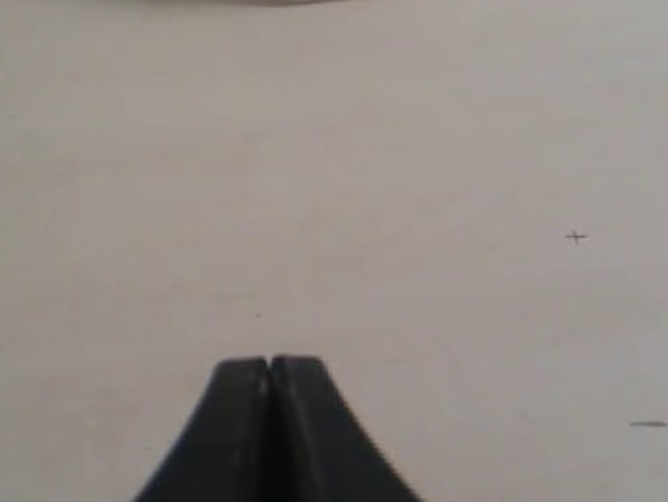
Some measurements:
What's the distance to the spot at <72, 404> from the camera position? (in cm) Approximately 32.0 cm.
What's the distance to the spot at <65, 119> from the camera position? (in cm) Approximately 45.0 cm.
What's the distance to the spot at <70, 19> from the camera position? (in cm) Approximately 53.1 cm.
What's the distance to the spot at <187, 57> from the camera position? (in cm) Approximately 51.3 cm.
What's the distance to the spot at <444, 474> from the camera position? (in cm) Approximately 32.1 cm.
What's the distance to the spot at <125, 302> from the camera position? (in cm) Approximately 36.0 cm.
